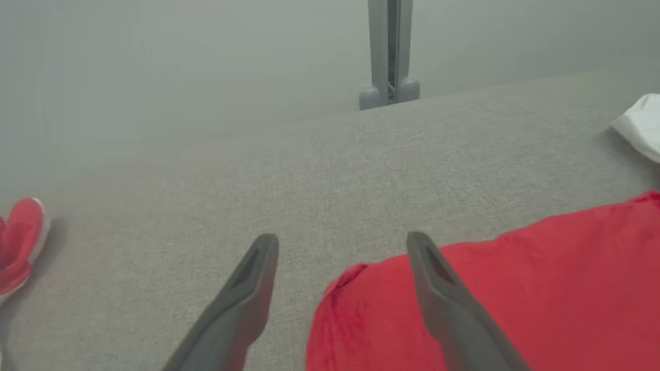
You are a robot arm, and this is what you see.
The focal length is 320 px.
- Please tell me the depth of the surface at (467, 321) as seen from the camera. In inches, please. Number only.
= 2.7
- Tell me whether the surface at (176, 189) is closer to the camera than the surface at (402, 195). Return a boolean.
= False
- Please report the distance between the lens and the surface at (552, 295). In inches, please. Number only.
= 5.8
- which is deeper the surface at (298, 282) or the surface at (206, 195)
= surface at (206, 195)
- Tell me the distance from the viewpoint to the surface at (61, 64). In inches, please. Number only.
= 20.8
